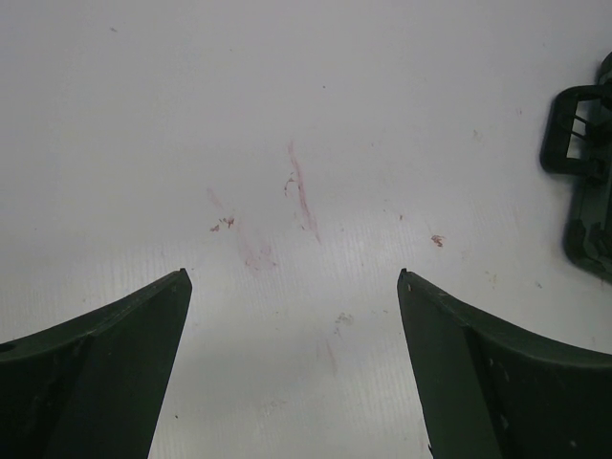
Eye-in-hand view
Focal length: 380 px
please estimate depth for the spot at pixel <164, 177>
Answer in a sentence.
The z-distance from the camera to the spot at pixel <164, 177> is 36.2 cm.

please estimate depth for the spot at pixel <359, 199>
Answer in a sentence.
In this image, the depth of the spot at pixel <359, 199> is roughly 40.4 cm.

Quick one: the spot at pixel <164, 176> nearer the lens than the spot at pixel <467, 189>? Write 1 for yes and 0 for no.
1

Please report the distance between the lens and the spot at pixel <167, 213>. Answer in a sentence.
Measured from the camera, the spot at pixel <167, 213> is 35.5 cm away.

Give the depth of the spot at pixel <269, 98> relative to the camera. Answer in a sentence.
Seen from the camera, the spot at pixel <269, 98> lies at a depth of 40.5 cm.

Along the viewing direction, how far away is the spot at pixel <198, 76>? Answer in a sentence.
The z-distance from the camera to the spot at pixel <198, 76> is 39.2 cm.

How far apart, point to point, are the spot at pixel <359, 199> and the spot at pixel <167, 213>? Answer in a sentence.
The direct distance between the spot at pixel <359, 199> and the spot at pixel <167, 213> works out to 19.5 cm.

